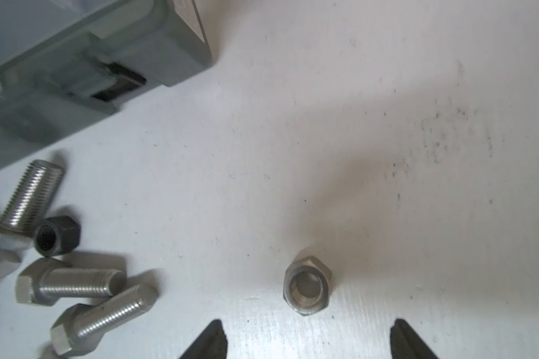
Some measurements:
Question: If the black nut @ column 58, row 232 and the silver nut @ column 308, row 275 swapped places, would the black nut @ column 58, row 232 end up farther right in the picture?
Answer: yes

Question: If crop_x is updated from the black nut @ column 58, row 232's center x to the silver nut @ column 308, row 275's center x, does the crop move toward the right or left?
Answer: right

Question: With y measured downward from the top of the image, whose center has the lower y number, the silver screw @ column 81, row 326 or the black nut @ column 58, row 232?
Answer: the black nut

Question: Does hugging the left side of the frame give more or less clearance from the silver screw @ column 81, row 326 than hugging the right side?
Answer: less

